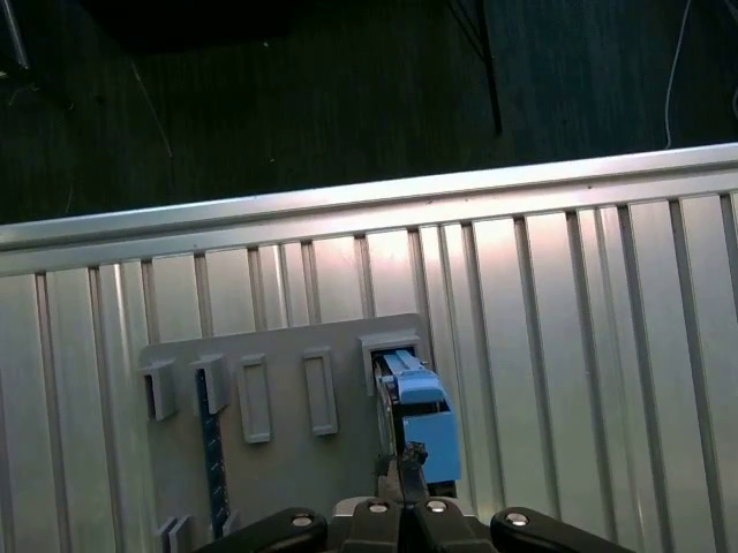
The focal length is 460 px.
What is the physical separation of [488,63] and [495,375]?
97.7 cm

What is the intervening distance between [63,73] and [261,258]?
1.20 meters

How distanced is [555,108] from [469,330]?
1.04 meters

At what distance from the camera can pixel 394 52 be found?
116.0 centimetres

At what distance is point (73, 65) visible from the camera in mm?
1153

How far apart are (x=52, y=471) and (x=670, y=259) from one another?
480mm

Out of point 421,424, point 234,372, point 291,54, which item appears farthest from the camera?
point 291,54

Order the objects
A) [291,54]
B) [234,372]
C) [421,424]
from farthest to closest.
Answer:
[291,54] → [234,372] → [421,424]

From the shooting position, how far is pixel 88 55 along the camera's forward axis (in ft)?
3.78

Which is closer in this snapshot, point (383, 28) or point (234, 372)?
point (234, 372)

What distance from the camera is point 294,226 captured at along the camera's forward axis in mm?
336

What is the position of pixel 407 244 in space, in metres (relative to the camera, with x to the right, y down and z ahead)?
(0.028, -0.027, 0.337)

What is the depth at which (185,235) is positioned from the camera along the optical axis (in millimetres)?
334

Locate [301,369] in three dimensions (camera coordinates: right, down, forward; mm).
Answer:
(-48, 62, 323)

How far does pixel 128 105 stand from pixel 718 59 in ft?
5.05

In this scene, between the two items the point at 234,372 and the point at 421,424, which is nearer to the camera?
the point at 421,424

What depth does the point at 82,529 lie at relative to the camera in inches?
12.80

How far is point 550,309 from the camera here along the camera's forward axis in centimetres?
33.7

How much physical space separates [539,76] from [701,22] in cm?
46.6

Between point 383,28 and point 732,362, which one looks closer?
point 732,362

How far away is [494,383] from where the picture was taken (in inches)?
13.14

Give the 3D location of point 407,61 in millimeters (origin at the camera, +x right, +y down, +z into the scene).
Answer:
(98, -562, 1159)

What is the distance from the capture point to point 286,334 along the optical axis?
12.80 inches
